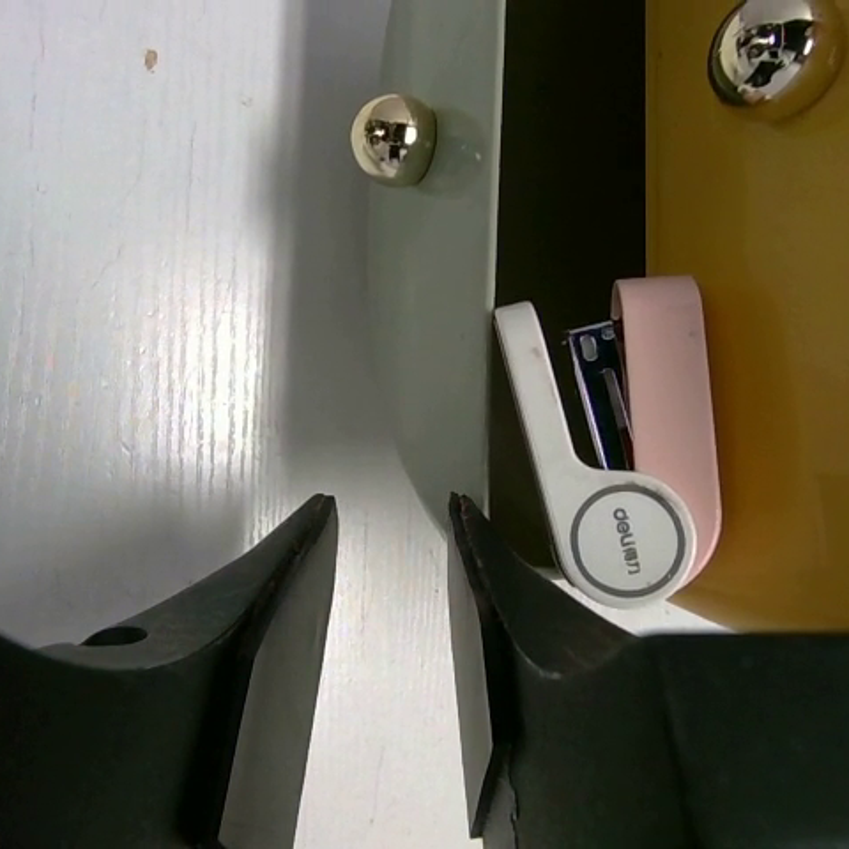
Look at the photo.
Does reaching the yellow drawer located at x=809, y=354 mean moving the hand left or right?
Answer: Right
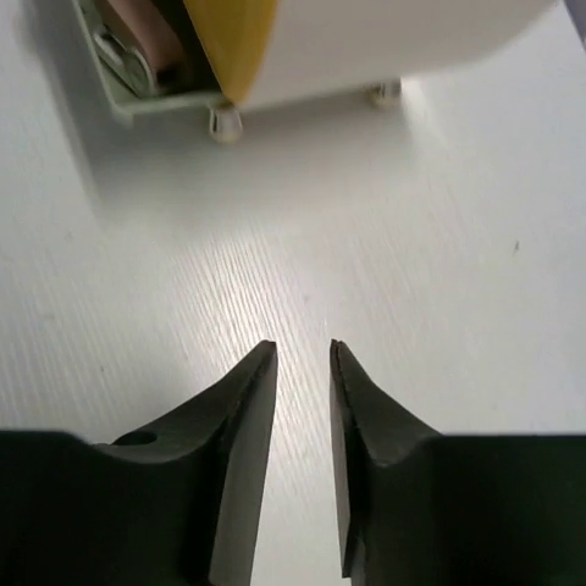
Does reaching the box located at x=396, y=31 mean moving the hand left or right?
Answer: Right
